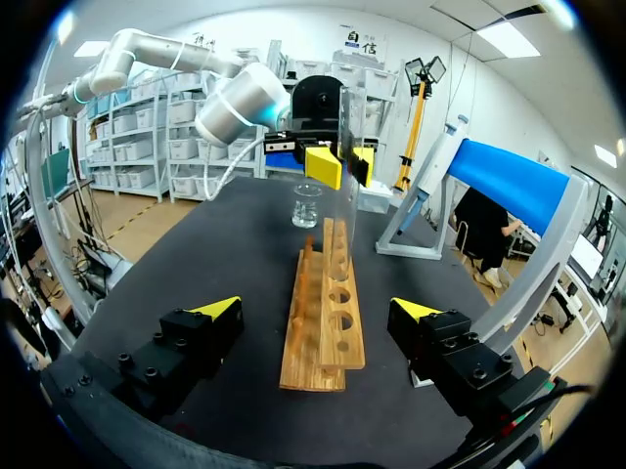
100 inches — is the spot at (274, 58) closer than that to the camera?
yes
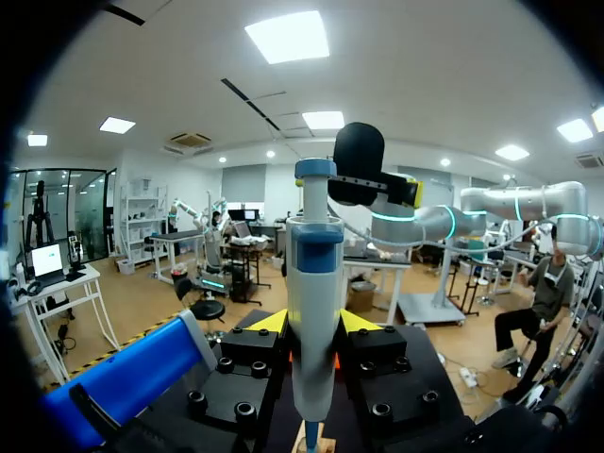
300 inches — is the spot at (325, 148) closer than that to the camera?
yes
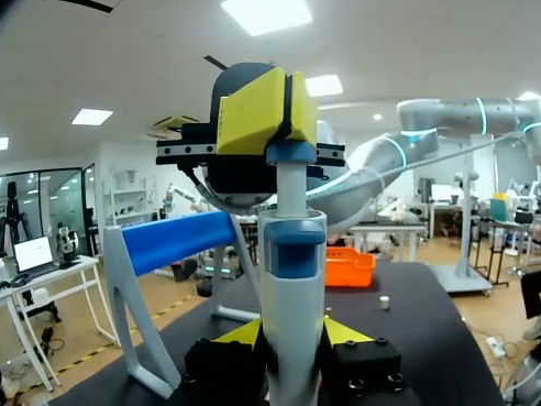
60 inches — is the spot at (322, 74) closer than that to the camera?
no
